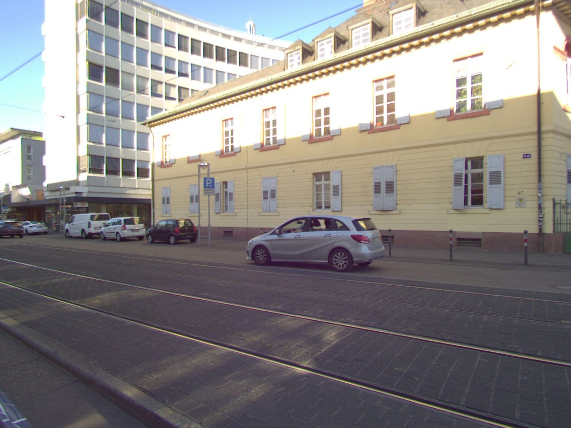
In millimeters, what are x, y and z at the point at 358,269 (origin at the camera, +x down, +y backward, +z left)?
(1399, -9245, -1874)

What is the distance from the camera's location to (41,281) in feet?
26.1

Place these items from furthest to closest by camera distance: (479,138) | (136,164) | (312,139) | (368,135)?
(136,164) → (312,139) → (368,135) → (479,138)

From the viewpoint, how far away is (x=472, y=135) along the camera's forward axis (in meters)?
14.4

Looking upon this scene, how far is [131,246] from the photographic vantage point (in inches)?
819

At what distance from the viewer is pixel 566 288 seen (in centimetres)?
720

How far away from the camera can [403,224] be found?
1630 centimetres

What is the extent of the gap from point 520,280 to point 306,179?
12.3 metres

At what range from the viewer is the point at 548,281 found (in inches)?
318

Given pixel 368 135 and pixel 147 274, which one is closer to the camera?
pixel 147 274

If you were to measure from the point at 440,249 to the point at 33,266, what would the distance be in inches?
585

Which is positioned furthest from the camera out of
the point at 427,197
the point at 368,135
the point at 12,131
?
the point at 12,131

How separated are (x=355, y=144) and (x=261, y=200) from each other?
6.65 metres

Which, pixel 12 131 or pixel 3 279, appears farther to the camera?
pixel 12 131

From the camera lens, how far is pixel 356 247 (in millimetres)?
9280

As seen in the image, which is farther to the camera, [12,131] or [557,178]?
[12,131]

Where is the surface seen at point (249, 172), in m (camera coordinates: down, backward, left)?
(-2.49, -21.93, 2.25)

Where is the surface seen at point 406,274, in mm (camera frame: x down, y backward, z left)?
(1494, -9233, -3094)

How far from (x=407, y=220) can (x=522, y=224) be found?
4.20 meters

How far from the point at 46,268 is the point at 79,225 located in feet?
63.1

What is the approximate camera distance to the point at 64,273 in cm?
949

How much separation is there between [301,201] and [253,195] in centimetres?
361

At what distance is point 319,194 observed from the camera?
1961 centimetres
